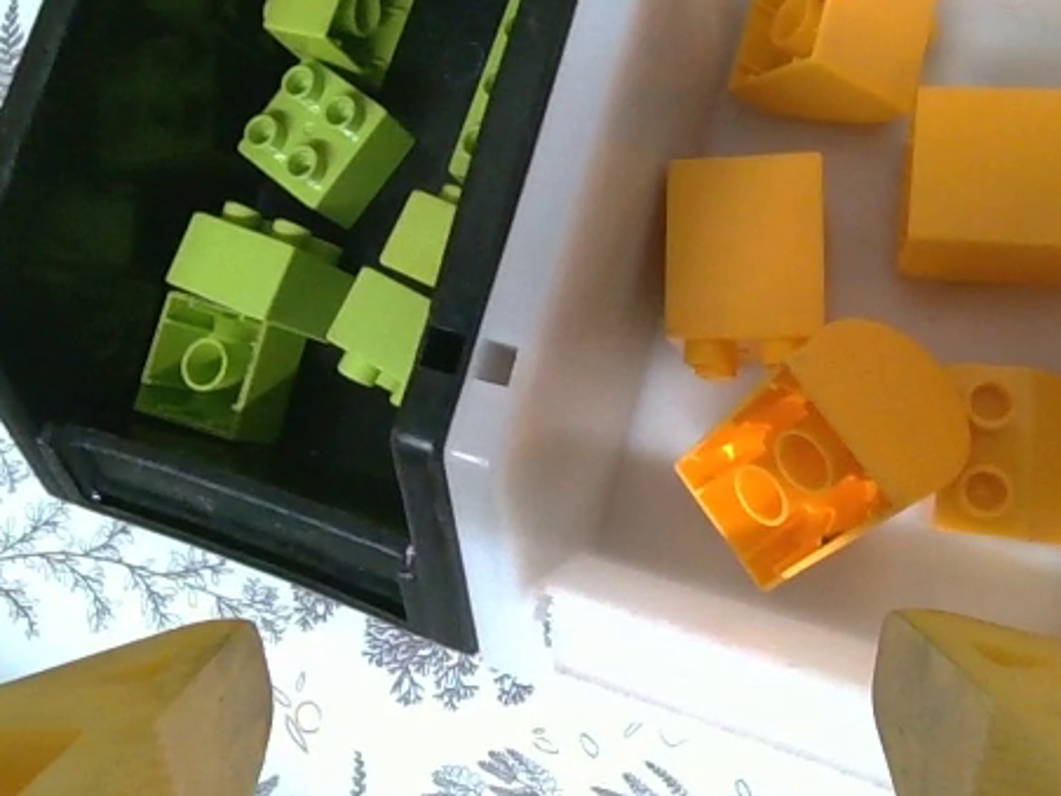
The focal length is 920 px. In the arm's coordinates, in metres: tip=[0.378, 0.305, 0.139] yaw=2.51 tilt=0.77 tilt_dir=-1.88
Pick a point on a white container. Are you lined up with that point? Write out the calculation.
White container: at (602, 217)
Spot straight below the gripper: (694, 619)
Error right in the image ≈ -0.009 m
Error up in the image ≈ 0.068 m
Image right, in the arm's axes = (cos(yaw), sin(yaw)) = (cos(2.51), sin(2.51)) = (-0.807, 0.590)
Image up, in the arm's axes = (-sin(yaw), cos(yaw)) = (-0.590, -0.807)
Move = error right × image right + error up × image up = -0.009 × (-0.807, 0.590) + 0.068 × (-0.590, -0.807) = (-0.033, -0.060) m
Goal = tip + move = (0.378, 0.305) + (-0.033, -0.060) = (0.345, 0.245) m
Length of the move = √((-0.033)² + (-0.060)²) = 0.068 m
Lined up (within 0.02 m)? 0.068 ≥ 0.02, so no
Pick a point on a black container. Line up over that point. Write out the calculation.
Black container: at (203, 475)
Spot straight below the gripper: (694, 619)
Error right in the image ≈ -0.106 m
Error up in the image ≈ 0.029 m
Image right, in the arm's axes = (cos(yaw), sin(yaw)) = (cos(2.51), sin(2.51)) = (-0.807, 0.590)
Image up, in the arm's axes = (-sin(yaw), cos(yaw)) = (-0.590, -0.807)
Move = error right × image right + error up × image up = -0.106 × (-0.807, 0.590) + 0.029 × (-0.590, -0.807) = (0.068, -0.086) m
Goal = tip + move = (0.378, 0.305) + (0.068, -0.086) = (0.446, 0.219) m
Length of the move = √(0.068² + (-0.086)²) = 0.110 m
Lined up before moving (within 0.02 m)? 0.110 ≥ 0.02, so no
